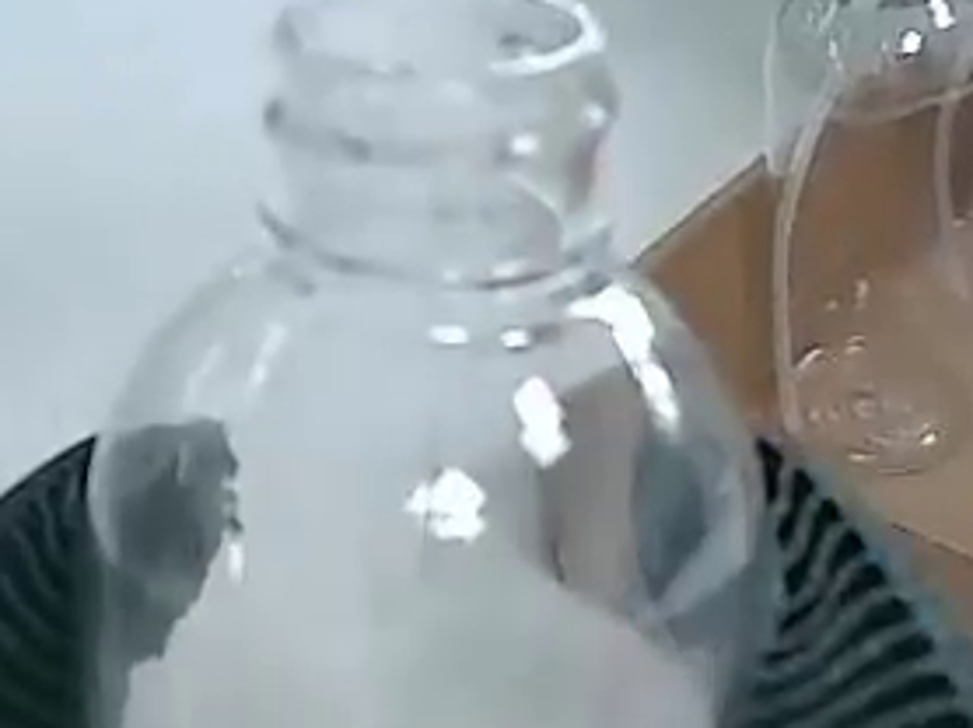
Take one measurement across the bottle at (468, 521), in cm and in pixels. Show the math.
Physical size ≈ 4.7 cm
Edge pixels: (92, 521), (757, 521)
Apparent size = 757 - 92 = 665 px
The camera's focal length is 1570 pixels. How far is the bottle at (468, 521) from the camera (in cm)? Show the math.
Distance from the camera = focal length · physical size / apparent size = 1570 · 4.7 / 665 = 11.1 cm
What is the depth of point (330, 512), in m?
0.105
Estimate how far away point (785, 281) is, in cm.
29.4
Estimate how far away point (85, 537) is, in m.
0.114
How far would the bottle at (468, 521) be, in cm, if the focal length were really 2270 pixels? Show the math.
Distance from the camera = focal length · physical size / apparent size = 2270 · 4.7 / 665 = 16.0 cm
